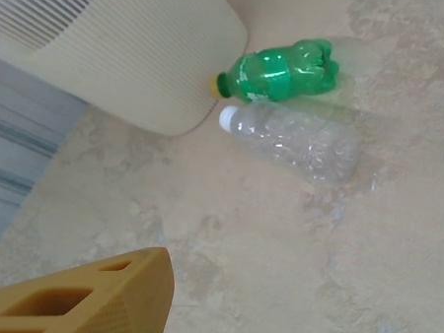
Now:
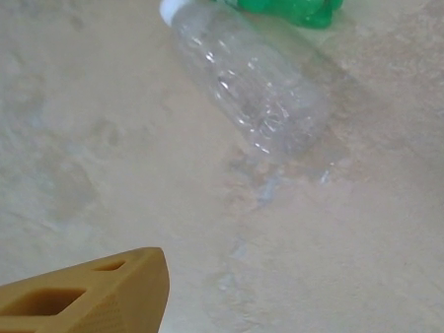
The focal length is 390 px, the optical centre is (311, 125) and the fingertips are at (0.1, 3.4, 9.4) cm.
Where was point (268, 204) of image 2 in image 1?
[341, 221]
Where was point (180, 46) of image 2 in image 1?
[240, 138]
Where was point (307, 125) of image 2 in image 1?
[344, 152]
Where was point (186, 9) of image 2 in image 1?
[236, 114]
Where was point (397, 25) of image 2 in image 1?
[382, 64]
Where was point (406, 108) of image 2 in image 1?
[411, 115]
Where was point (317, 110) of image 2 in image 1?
[349, 142]
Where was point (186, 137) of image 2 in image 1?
[267, 200]
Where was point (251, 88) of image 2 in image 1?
[296, 140]
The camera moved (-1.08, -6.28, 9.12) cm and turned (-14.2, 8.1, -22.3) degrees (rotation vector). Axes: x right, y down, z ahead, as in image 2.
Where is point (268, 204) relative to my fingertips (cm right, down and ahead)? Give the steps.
Match in image 1: (341, 221)
Lens distortion: small
Corrected for the turn = (341, 221) rotated by (14.2, -8.1, 22.3) degrees = (267, 118)
Disparity in y = 118 - 204 = -86 px
Pixels from centre = 118 - 125 = -7 px
Depth = (focal length · move down - pixels from centre · move ahead) / disparity = (390 · (-6.28) - (-7) · 9.12) / (-86) = (-2449.2 - (-63.84)) / (-86) = -2385.36 / (-86) = 27.7 cm
Right of the camera = (x - centre x) · depth / focal length = (268 - 311) · 27.7 / 390 = -3.1 cm
Down from the camera = (y - centre y) · depth / focal length = (204 - 125) · 27.7 / 390 = 5.6 cm
From the fingertips = (right, down, depth) - fingertips = (-3.1, 5.6, 27.7) - (0.1, 3.4, 9.4) = (-3.2, 2.2, 18.3) cm
Between the fingers? no
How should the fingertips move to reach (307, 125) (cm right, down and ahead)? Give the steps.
Match in image 1: (344, 152)
Lens distortion: small
Corrected for the turn = (344, 152) rotated by (14.2, -8.1, 22.3) degrees = (296, 57)
Disparity in y = 57 - 125 = -68 px
Pixels from centre = 57 - 125 = -68 px
Depth = (focal length · move down - pixels from centre · move ahead) / disparity = (390 · (-6.28) - (-68) · 9.12) / (-68) = (-2449.2 - (-620.16)) / (-68) = -1829.04 / (-68) = 26.9 cm
Right of the camera = (x - centre x) · depth / focal length = (307 - 311) · 26.9 / 390 = -0.3 cm
Down from the camera = (y - centre y) · depth / focal length = (125 - 125) · 26.9 / 390 = 0.0 cm
From the fingertips = (right, down, depth) - fingertips = (-0.3, 0.0, 26.9) - (0.1, 3.4, 9.4) = (-0.4, -3.4, 17.5) cm
Between the fingers? no
